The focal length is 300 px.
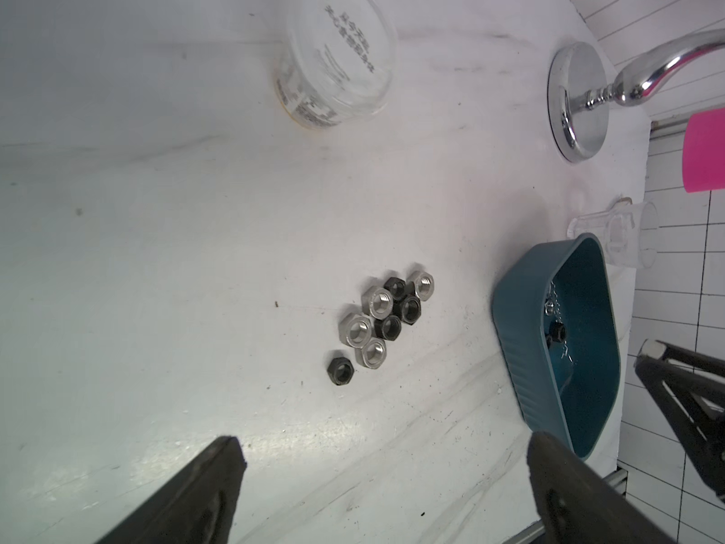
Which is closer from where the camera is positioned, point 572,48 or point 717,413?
point 717,413

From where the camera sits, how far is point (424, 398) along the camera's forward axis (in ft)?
0.98

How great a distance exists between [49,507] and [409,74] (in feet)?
1.17

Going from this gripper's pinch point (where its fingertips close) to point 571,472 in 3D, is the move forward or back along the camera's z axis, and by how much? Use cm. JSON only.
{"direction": "back", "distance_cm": 2.4}

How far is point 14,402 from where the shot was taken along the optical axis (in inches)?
5.93

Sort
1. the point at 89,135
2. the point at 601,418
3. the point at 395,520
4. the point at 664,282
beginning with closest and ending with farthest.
the point at 89,135 → the point at 395,520 → the point at 601,418 → the point at 664,282

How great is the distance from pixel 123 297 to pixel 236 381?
0.08 meters

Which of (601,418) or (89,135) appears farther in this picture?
(601,418)

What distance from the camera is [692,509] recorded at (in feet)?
1.81

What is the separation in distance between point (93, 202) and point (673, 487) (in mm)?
962

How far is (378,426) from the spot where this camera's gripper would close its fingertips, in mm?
191

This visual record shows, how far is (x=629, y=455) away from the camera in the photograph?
0.63 metres

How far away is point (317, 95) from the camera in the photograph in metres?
0.17

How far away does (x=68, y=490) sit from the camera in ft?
0.53

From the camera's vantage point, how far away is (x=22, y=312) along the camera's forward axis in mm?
151

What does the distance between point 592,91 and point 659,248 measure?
0.44 metres

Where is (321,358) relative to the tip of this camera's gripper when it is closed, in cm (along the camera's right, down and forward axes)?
(-3.5, 1.1, 14.1)

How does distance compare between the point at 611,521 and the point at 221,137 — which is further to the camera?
the point at 221,137

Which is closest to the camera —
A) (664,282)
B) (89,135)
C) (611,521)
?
(611,521)

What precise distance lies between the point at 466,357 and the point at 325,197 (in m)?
0.22

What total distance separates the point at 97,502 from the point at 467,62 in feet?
1.41

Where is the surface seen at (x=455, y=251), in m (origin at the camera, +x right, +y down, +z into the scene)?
(0.098, -0.019, 0.314)

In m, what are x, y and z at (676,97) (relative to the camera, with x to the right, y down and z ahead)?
(0.607, -0.317, 0.564)

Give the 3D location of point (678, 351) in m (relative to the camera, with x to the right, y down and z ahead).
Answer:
(0.246, 0.058, 0.227)

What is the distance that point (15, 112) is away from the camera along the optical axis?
0.482 feet

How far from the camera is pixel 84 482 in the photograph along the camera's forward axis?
165 mm

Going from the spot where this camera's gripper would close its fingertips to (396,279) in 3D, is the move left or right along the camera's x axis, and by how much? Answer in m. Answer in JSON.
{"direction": "right", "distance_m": 0.026}
